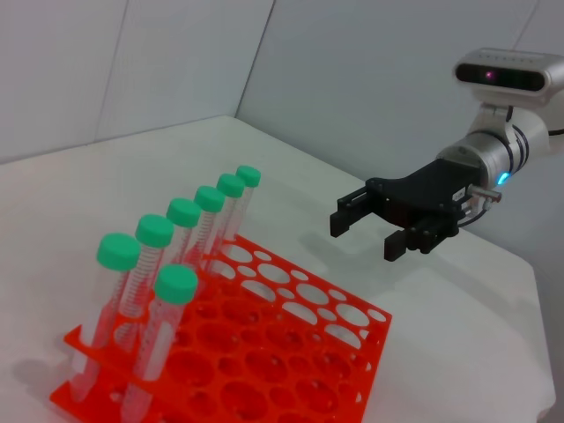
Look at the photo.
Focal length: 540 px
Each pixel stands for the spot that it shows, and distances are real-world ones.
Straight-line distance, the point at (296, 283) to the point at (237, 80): 58 cm.
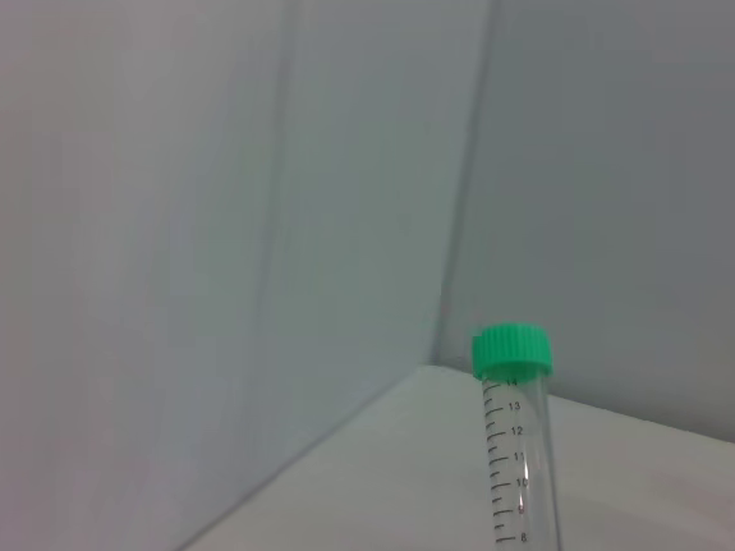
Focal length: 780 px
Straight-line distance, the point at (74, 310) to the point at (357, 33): 30 cm.
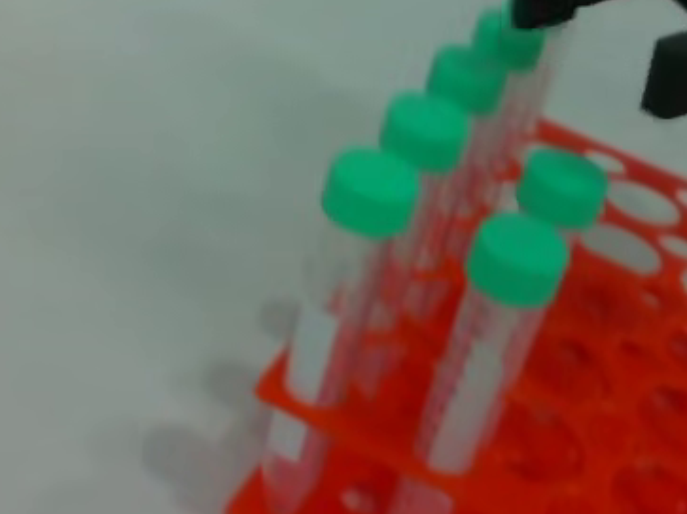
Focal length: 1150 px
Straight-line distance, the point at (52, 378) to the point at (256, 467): 7 cm.
